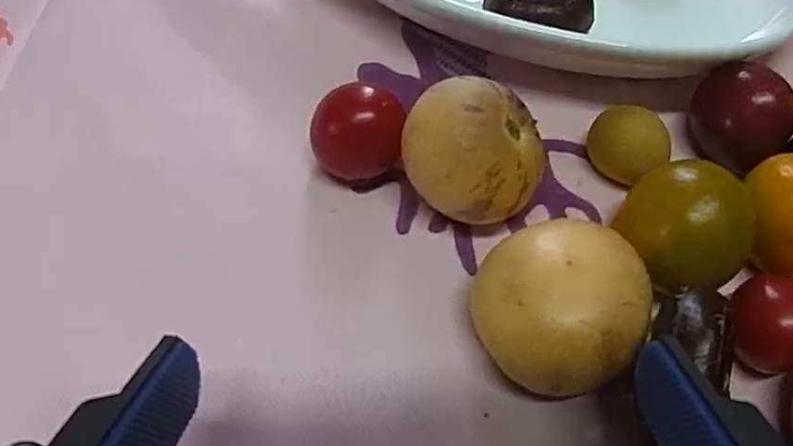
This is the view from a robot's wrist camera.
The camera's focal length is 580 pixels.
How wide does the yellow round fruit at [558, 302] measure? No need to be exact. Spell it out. four centimetres
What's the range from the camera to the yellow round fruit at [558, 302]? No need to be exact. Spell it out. thirteen centimetres
